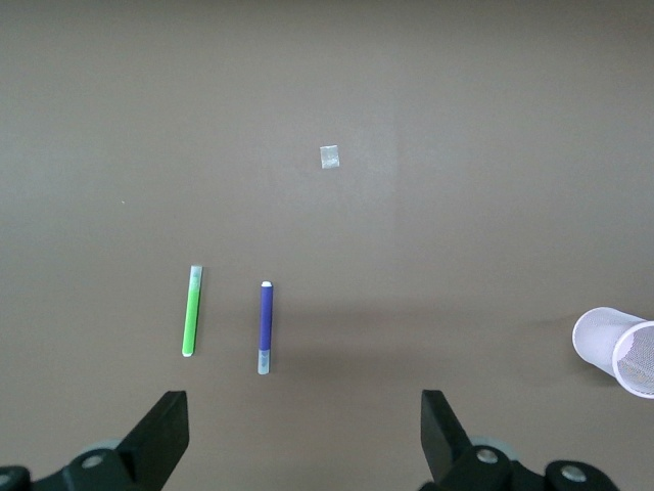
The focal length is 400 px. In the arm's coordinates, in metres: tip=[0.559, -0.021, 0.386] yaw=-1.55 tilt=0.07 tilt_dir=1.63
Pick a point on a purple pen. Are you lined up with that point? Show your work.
Purple pen: pixel (266, 327)
Spot straight below the gripper: (341, 268)
Error right in the image ≈ -0.110 m
Error up in the image ≈ -0.083 m
Image right, in the arm's axes = (cos(yaw), sin(yaw)) = (cos(-1.55), sin(-1.55)) = (0.021, -1.000)
Image up, in the arm's axes = (-sin(yaw), cos(yaw)) = (1.000, 0.021)
Move = error right * image right + error up * image up = -0.110 * (0.021, -1.000) + (-0.083) * (1.000, 0.021) = (-0.085, 0.108) m
New position = tip + move = (0.559, -0.021) + (-0.085, 0.108) = (0.474, 0.087) m
Distance to move = sqrt((-0.085)^2 + 0.108^2) = 0.137 m
Lined up (within 0.02 m)? 0.137 >= 0.02, so no
